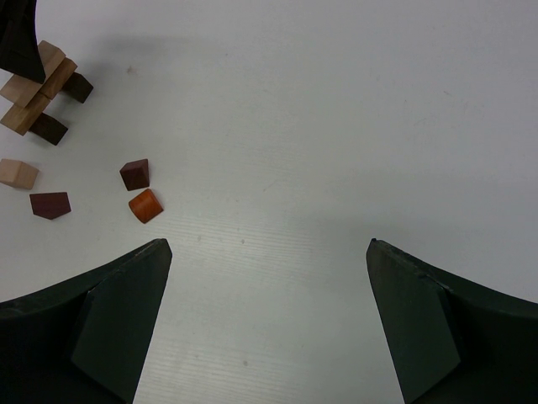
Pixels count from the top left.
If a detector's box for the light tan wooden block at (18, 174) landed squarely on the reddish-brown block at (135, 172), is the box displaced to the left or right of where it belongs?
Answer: Right
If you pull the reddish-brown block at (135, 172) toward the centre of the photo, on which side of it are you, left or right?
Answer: Right
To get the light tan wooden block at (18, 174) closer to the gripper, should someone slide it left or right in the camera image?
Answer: Right
